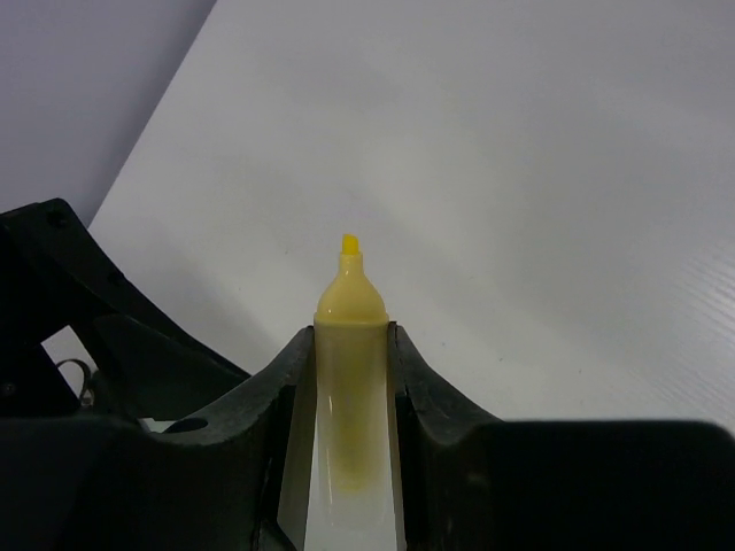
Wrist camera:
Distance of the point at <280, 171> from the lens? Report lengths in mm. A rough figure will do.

401 millimeters from the camera.

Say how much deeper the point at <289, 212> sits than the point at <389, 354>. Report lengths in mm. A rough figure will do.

266 millimeters.

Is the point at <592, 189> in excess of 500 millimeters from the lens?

no

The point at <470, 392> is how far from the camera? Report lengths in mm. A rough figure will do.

The point at <470, 392> sits about 283 millimeters away.

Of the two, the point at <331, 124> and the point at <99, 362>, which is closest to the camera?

The point at <99, 362> is closest.

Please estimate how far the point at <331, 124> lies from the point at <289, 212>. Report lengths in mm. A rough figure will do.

Around 82 millimeters.

